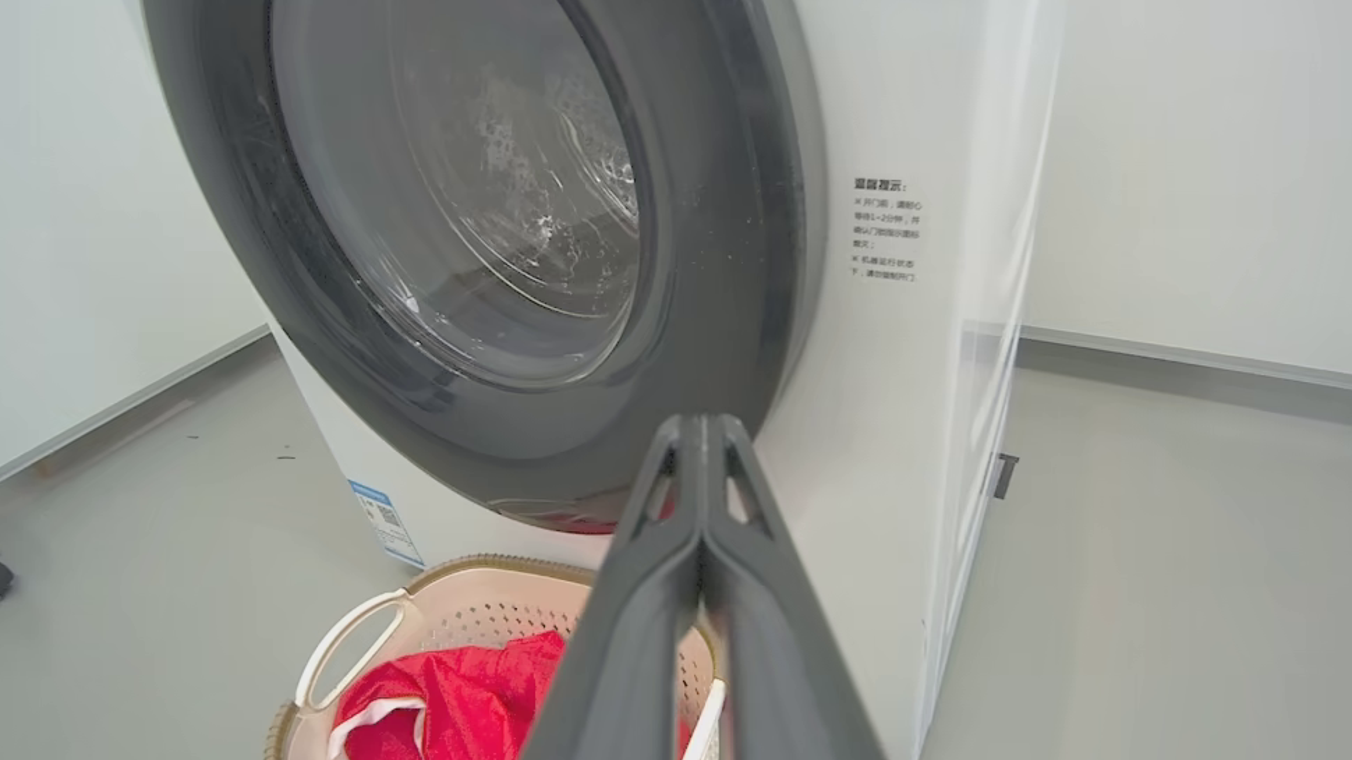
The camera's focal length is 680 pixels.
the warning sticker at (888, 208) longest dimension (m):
0.050
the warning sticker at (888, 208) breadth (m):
0.034
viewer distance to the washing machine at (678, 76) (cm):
30.4
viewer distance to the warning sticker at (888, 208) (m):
0.330
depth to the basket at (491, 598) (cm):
65.1
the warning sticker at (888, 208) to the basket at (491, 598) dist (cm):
50.2
